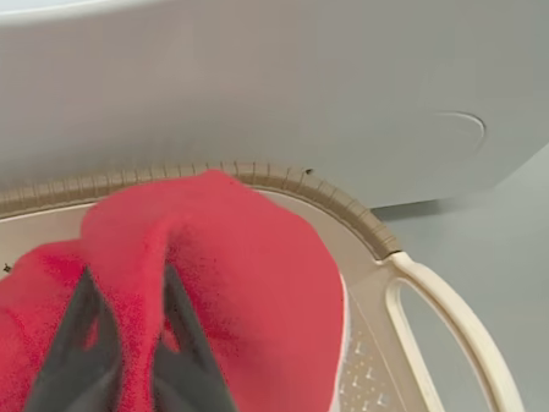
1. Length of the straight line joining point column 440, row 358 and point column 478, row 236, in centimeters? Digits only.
9.3
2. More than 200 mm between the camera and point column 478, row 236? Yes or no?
Yes
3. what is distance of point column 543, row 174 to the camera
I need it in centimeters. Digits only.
47.2
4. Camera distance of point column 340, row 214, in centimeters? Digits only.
23.8
